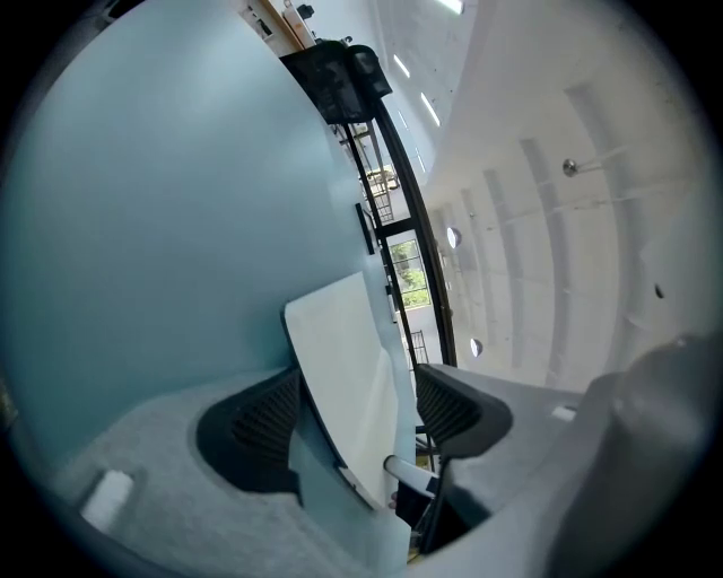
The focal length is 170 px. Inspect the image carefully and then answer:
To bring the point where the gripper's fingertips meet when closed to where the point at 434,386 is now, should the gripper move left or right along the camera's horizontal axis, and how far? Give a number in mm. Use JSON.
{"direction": "right", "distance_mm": 25}

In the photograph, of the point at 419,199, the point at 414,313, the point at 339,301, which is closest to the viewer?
the point at 339,301

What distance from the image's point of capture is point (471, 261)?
483.3 centimetres

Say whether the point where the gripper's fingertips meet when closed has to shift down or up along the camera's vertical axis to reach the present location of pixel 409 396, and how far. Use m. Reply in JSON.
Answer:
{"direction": "down", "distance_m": 0.411}

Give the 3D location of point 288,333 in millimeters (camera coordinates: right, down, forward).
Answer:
(-48, 33, 105)

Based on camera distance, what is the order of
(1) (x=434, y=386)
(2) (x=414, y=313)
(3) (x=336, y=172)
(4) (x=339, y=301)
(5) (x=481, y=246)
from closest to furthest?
1. (1) (x=434, y=386)
2. (4) (x=339, y=301)
3. (3) (x=336, y=172)
4. (5) (x=481, y=246)
5. (2) (x=414, y=313)

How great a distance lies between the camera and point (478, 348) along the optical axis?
424.2 cm

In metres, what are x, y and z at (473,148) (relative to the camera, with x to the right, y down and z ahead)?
(2.145, -2.588, 2.336)

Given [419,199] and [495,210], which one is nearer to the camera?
[419,199]

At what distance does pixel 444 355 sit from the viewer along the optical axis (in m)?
0.851

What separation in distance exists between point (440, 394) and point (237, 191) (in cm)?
15.6

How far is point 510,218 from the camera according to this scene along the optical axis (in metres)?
2.841

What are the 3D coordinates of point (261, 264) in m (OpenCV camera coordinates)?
(-0.062, -0.013, 0.097)

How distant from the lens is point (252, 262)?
0.090 metres

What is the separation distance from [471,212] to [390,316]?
5111 millimetres

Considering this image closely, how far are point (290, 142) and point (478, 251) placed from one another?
18.108 feet

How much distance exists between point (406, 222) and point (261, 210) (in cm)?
76.4

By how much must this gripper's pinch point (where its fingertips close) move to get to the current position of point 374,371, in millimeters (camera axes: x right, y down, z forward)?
(12, 73, 119)

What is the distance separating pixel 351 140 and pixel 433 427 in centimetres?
107.0

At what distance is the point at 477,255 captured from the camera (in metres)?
4.461

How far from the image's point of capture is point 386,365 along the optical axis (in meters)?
0.288

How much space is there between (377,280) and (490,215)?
4591 millimetres

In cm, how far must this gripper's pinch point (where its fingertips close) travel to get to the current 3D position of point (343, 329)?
7.3

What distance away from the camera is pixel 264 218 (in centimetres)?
10.8

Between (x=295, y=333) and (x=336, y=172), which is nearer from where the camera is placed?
(x=295, y=333)

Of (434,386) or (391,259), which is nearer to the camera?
(434,386)

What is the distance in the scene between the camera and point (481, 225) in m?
3.851
